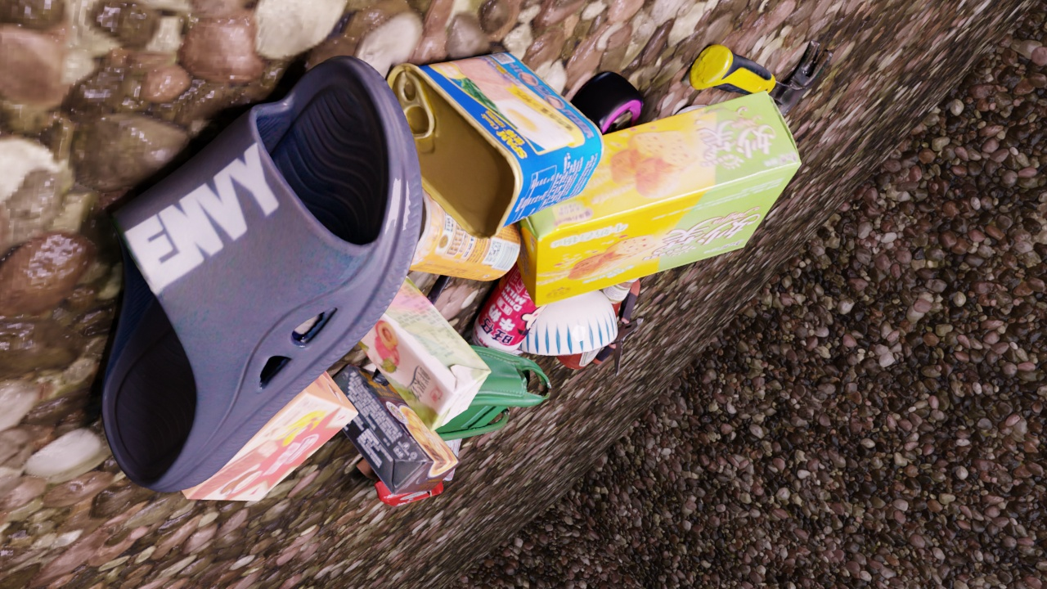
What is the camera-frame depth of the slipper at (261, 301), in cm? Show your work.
Edges: (102, 414), (410, 128)
Real size across the line of sight ≈ 19.8 cm
Size in pixels = √((410 − 102)² + (414 − 128)²) = 420 px
Focal length ≈ 750 px
Distance from the camera = focal length × real size / size in pixels = 750 × 19.8 / 420 = 35.4 cm
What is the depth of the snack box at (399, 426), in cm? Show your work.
Edges: (334, 376), (436, 486)
Real size across the line of sight ≈ 13.7 cm
Size in pixels = √((436 − 334)² + (486 − 376)²) = 150 px
Distance from the camera = focal length × real size / size in pixels = 750 × 13.7 / 150 = 68.5 cm
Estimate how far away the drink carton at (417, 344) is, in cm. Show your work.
Edges: (384, 312), (468, 407)
Real size across the line of sight ≈ 8.9 cm
Size in pixels = √((468 − 384)² + (407 − 312)²) = 127 px
Distance from the camera = focal length × real size / size in pixels = 750 × 8.9 / 127 = 52.6 cm
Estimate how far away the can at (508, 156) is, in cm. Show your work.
Edges: (433, 63), (492, 236)
Real size across the line of sight ≈ 10.2 cm
Size in pixels = √((492 − 433)² + (236 − 63)²) = 183 px
Distance from the camera = focal length × real size / size in pixels = 750 × 10.2 / 183 = 41.8 cm
